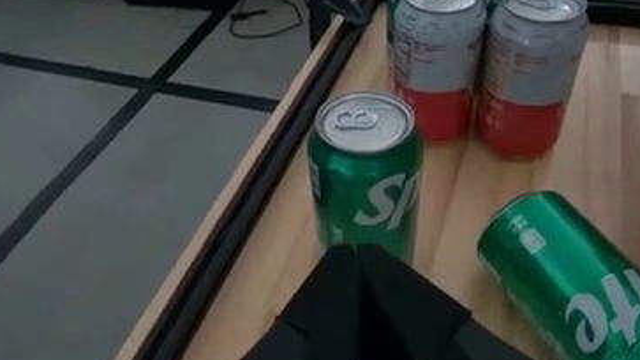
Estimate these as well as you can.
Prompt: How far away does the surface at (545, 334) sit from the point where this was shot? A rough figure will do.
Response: 32 centimetres.

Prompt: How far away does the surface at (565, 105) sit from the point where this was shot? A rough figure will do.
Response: 43 centimetres.

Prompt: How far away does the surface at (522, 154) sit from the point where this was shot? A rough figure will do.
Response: 45 centimetres.

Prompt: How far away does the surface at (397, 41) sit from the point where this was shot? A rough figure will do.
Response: 43 centimetres.

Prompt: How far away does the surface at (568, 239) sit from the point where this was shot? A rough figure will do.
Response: 32 centimetres.

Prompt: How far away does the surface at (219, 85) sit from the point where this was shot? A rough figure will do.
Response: 205 centimetres.

